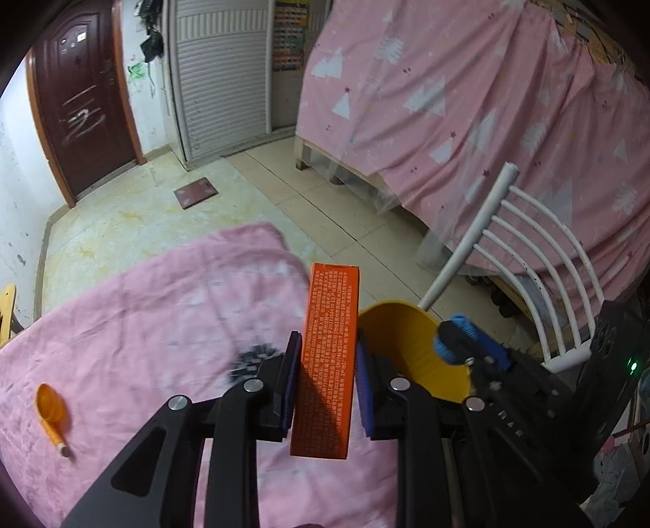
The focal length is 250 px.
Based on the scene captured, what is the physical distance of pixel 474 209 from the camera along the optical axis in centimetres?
93.9

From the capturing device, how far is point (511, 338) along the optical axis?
1095 millimetres

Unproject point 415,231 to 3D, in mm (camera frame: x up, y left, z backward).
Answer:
(278, -547, -1449)

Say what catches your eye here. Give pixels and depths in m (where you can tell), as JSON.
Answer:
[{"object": "pink-covered table", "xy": [142, 325], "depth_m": 0.188}, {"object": "orange plastic scoop", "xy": [50, 410]}, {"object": "yellow bin", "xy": [410, 349], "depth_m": 0.423}, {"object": "dark floor mat", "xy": [195, 193], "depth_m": 1.462}, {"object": "black-and-white speckled scrap", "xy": [254, 361]}, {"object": "brown door", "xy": [81, 97]}]

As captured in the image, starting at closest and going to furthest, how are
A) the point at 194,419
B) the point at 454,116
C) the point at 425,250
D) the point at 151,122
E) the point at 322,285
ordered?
the point at 194,419 < the point at 322,285 < the point at 454,116 < the point at 425,250 < the point at 151,122

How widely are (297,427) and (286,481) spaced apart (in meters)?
0.102

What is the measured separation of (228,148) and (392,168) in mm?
1358

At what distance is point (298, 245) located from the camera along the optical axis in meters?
1.282

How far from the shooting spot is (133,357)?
0.170 meters

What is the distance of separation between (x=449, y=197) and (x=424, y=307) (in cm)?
65.9

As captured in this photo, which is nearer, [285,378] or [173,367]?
[285,378]

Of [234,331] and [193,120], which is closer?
[234,331]

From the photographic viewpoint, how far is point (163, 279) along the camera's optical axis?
21.3 cm

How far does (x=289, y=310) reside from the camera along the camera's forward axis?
219 millimetres

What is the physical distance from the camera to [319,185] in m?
1.599

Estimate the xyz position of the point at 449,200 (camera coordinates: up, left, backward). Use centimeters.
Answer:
(34.7, -56.1, -100.1)

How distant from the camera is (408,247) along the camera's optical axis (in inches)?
53.77

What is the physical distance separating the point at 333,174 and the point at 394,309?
1290 mm
